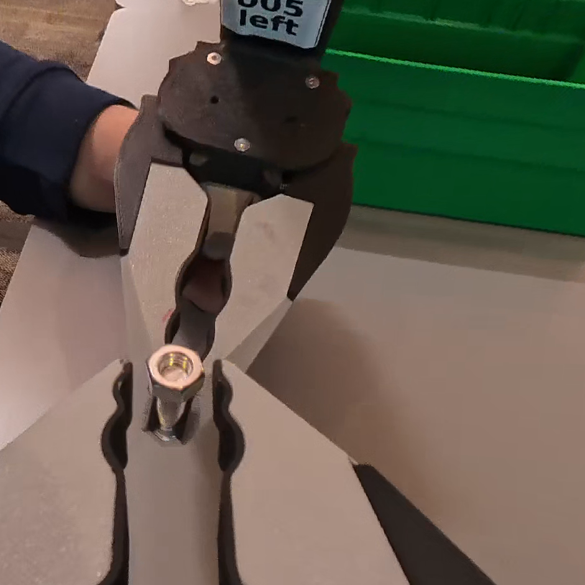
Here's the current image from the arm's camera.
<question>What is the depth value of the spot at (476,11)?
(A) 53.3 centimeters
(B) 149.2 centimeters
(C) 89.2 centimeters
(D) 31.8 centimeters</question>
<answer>A</answer>
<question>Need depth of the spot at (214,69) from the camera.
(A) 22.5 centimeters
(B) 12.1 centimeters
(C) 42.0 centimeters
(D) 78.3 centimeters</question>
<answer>A</answer>
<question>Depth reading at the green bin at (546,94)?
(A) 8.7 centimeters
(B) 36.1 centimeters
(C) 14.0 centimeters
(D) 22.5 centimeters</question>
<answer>B</answer>
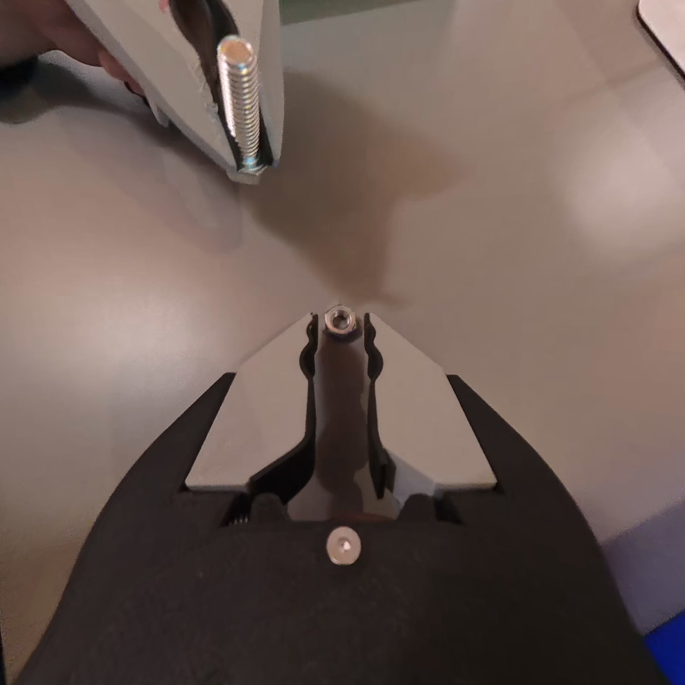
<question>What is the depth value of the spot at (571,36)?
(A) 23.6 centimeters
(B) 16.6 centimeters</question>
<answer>A</answer>
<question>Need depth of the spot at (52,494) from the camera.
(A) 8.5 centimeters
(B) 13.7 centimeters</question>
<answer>B</answer>
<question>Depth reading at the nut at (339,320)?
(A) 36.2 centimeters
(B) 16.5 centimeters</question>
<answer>B</answer>
